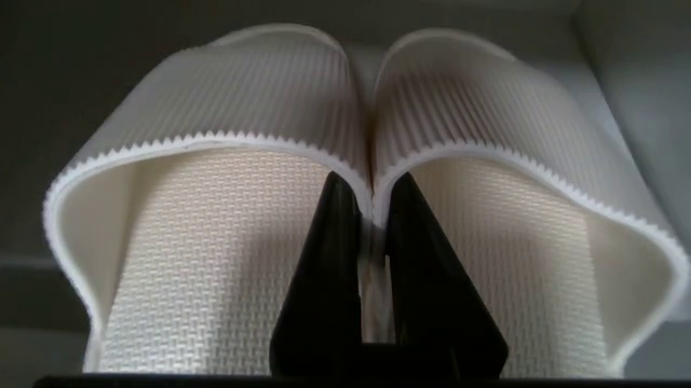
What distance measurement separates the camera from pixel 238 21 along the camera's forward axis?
286 mm
